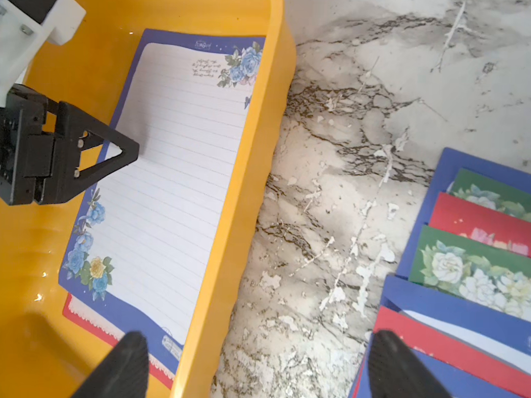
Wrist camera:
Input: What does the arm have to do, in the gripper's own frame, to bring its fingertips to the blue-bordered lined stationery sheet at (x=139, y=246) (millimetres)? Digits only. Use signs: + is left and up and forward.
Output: [95, -105, 166]
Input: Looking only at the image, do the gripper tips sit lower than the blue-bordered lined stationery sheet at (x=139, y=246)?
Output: Yes
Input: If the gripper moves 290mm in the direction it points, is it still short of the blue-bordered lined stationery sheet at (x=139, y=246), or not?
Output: No
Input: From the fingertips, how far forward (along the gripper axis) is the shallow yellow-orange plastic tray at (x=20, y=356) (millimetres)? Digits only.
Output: 135
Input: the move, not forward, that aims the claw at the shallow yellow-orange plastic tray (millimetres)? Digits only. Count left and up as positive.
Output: [206, -196]
